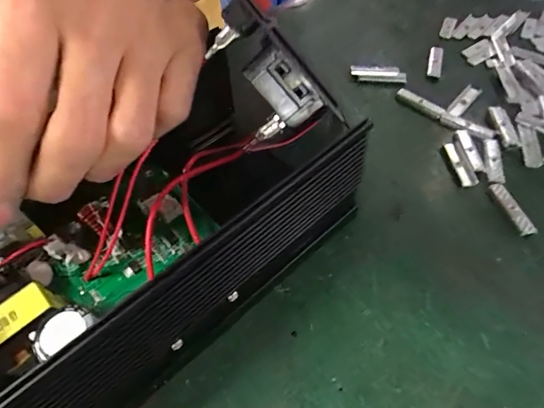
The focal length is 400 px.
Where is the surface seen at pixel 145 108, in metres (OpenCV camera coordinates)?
(-0.046, -0.035, 0.144)

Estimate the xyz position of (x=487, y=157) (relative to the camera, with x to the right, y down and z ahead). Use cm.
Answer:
(11.3, -2.4, 20.9)

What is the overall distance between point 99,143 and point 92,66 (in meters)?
0.026

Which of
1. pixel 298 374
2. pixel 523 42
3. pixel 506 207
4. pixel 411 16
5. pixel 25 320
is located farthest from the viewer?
pixel 411 16

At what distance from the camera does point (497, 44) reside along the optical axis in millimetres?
258

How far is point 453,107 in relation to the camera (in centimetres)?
22.9

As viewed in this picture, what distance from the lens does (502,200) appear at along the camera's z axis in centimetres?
19.3

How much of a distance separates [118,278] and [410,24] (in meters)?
0.271

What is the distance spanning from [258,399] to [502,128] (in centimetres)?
18.7

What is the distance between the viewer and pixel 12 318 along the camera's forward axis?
134 millimetres

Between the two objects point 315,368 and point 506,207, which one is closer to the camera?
point 315,368

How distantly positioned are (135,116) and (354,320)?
0.390 feet

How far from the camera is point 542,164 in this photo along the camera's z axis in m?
0.202

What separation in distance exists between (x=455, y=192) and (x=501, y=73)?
92mm

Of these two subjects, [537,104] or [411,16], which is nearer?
[537,104]

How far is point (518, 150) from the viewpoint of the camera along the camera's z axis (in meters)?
0.208

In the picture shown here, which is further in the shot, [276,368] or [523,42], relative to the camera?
[523,42]

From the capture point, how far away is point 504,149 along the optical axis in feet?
0.691

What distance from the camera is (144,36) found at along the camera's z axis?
0.477 feet

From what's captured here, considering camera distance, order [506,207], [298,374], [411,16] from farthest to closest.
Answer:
1. [411,16]
2. [506,207]
3. [298,374]

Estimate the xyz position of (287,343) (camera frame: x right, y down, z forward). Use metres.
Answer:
(0.007, 0.058, 0.164)

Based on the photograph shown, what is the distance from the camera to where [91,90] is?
136 millimetres

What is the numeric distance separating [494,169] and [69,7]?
201 millimetres
